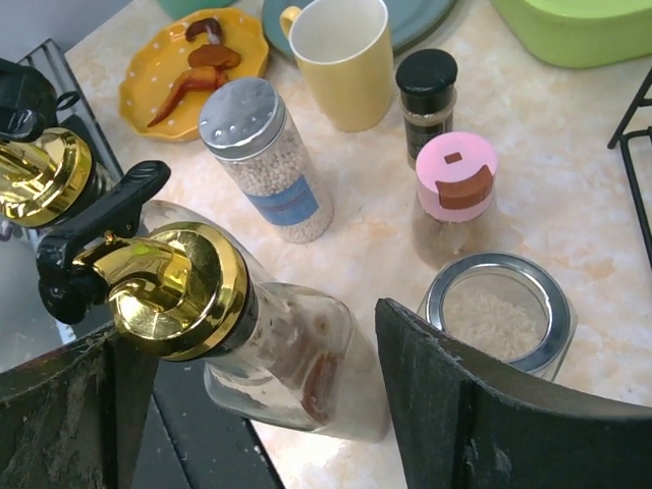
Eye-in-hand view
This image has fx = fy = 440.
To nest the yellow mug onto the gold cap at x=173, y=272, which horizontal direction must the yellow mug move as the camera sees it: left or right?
Left.
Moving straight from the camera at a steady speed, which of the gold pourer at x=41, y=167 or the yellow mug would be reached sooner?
The gold pourer.
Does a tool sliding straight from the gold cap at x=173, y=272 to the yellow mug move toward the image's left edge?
No.
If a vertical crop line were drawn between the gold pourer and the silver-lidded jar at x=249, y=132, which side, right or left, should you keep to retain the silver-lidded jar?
Right.
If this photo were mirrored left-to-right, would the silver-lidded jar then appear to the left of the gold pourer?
Yes.
